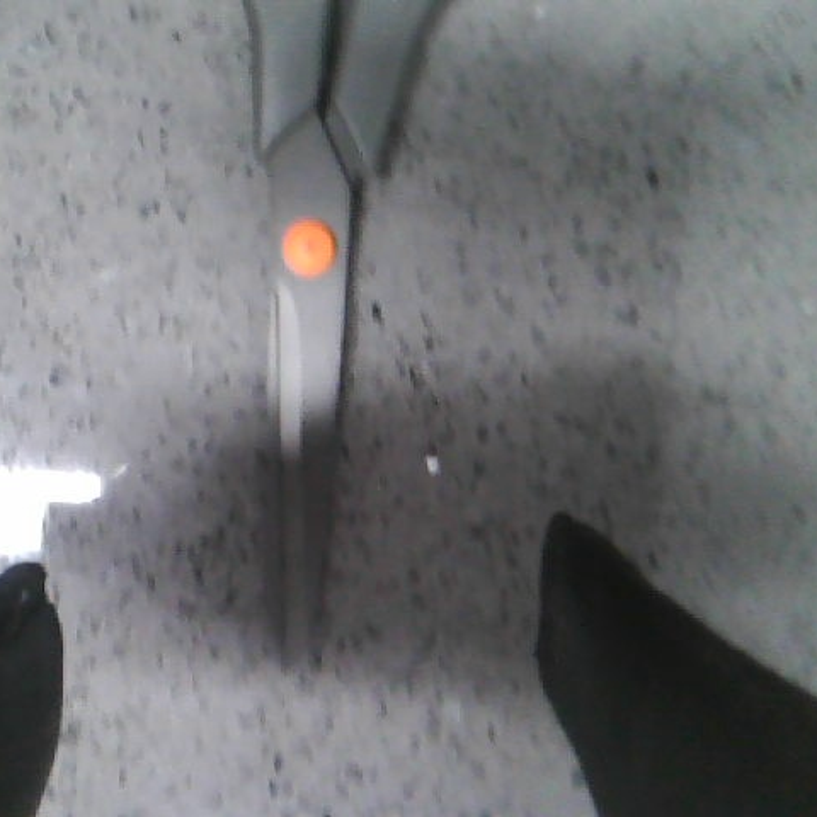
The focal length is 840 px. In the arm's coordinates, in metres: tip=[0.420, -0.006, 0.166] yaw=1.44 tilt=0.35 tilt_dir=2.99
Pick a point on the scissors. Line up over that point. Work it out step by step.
Scissors: at (334, 60)
Where the gripper would land: (307, 548)
Gap right in the picture ≈ 0.007 m
Gap up in the picture ≈ 0.093 m
Picture right, in the arm's axes = (cos(yaw), sin(yaw)) = (cos(1.44), sin(1.44)) = (0.130, 0.991)
Picture up, in the arm's axes = (-sin(yaw), cos(yaw)) = (-0.991, 0.130)
Move = gap right × picture right + gap up × picture up = 0.007 × (0.130, 0.991) + 0.093 × (-0.991, 0.130) = (-0.091, 0.019) m
Target = tip + move = (0.420, -0.006) + (-0.091, 0.019) = (0.329, 0.013) m
Length of the move = √((-0.091)² + 0.019²) = 0.093 m
Lined up to begin with (within 0.02 m)? 0.093 ≥ 0.02, so no
